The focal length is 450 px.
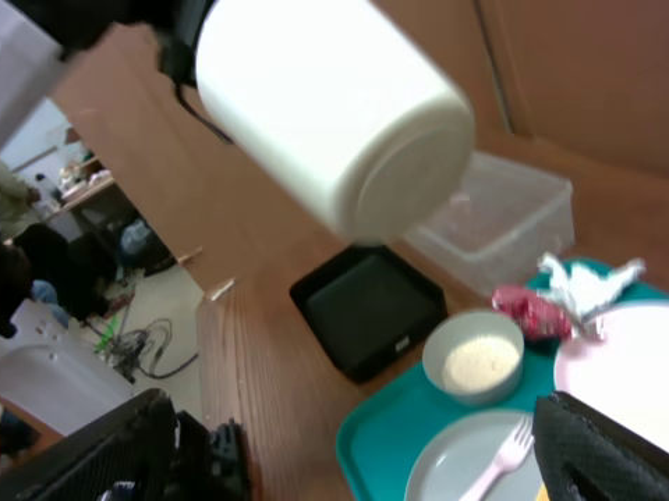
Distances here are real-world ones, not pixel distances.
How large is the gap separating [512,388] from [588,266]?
213 mm

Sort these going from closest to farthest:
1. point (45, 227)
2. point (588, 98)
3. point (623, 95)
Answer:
point (623, 95) < point (588, 98) < point (45, 227)

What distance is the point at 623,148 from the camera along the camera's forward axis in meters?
0.730

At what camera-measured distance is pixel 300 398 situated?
0.658m

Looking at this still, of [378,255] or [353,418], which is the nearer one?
[353,418]

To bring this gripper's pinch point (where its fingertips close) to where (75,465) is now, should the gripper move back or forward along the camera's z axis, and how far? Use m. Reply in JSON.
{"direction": "back", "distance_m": 0.030}

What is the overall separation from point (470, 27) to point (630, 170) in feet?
1.558

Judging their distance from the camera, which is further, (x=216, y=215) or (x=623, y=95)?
(x=216, y=215)

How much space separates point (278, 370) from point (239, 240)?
0.379m

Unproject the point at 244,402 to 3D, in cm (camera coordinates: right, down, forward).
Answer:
(-13.8, 23.5, 70.4)

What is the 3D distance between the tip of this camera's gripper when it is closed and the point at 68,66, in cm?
29.2

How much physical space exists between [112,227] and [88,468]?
348.8 cm

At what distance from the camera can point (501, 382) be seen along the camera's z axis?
1.567 ft

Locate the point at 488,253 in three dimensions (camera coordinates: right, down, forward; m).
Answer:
(0.197, 0.004, 0.569)

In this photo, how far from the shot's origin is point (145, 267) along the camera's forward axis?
335.7cm

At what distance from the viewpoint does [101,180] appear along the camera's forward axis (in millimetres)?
2948

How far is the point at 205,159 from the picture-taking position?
3.046 ft

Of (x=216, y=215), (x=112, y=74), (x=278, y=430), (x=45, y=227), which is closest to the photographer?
(x=278, y=430)

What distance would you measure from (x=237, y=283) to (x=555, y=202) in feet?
2.261

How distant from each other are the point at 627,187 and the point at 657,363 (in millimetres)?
345

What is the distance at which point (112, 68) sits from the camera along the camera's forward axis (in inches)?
32.40

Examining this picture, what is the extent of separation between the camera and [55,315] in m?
0.397

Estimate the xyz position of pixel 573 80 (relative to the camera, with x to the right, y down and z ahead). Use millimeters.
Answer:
(417, -298, 764)

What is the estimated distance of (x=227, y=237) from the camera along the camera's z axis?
100.8 centimetres

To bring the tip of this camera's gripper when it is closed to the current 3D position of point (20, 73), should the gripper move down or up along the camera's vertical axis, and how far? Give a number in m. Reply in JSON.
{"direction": "up", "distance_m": 0.139}

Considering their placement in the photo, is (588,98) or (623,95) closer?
(623,95)

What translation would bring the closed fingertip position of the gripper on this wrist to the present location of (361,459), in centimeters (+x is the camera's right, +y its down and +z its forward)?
(2.8, 21.3, 43.6)
